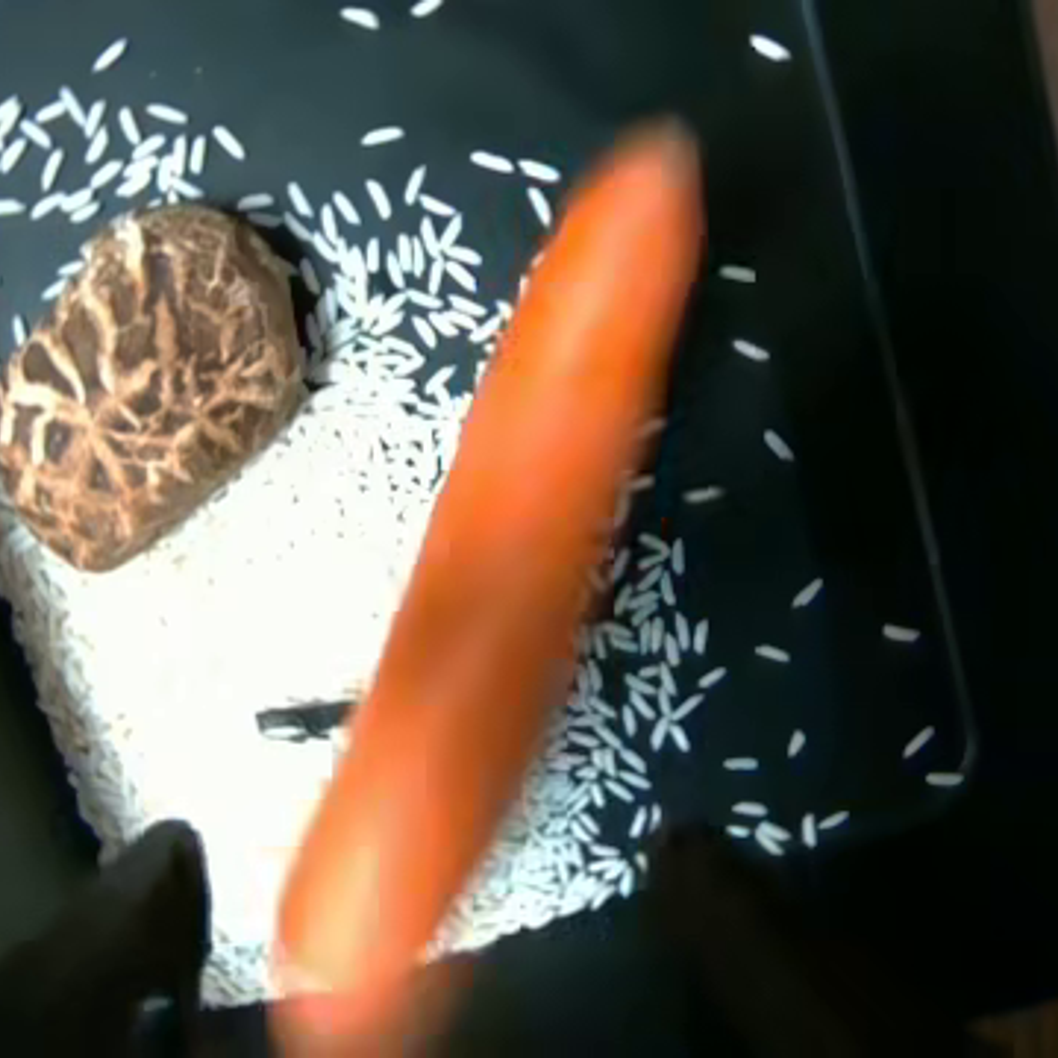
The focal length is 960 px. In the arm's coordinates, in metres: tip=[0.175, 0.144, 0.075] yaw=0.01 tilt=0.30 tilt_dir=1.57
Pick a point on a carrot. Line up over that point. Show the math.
Carrot: at (474, 659)
Going straight down, the gripper lands at: (425, 690)
Error right in the picture ≈ 0.007 m
Error up in the picture ≈ 0.005 m
Picture right, in the arm's axes = (cos(yaw), sin(yaw)) = (cos(0.01), sin(0.01)) = (1.000, 0.010)
Picture up, in the arm's axes = (-sin(yaw), cos(yaw)) = (-0.010, 1.000)
Move = error right × picture right + error up × picture up = 0.007 × (1.000, 0.010) + 0.005 × (-0.010, 1.000) = (0.007, 0.005) m
Goal = tip + move = (0.175, 0.144) + (0.007, 0.005) = (0.182, 0.149) m
Distance to move = √(0.007² + 0.005²) = 0.009 m
Lined up already (within 0.02 m)? 0.009 < 0.02, so yes
